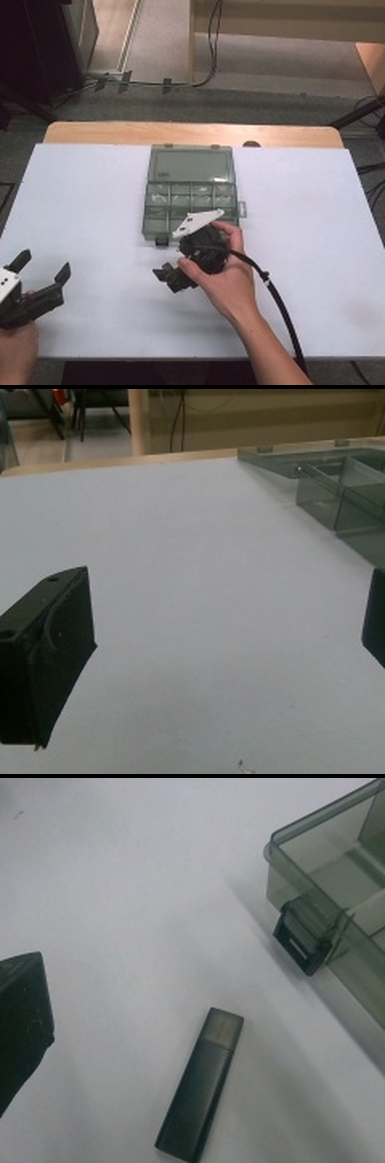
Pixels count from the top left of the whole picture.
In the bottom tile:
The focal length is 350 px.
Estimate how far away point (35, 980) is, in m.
0.08
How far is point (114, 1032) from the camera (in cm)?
16.1
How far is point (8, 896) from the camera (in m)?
0.20
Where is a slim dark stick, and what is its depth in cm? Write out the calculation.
Location: (201, 1093)
Opposite edges: (181, 1078), (222, 1092)
Size in pixels = sqrt((222 - 181)^2 + (1092 - 1078)^2) = 43 px
True size: about 1.7 cm
Distance = focal length * true size / size in pixels = 350 * 1.7 / 43 = 13.8 cm
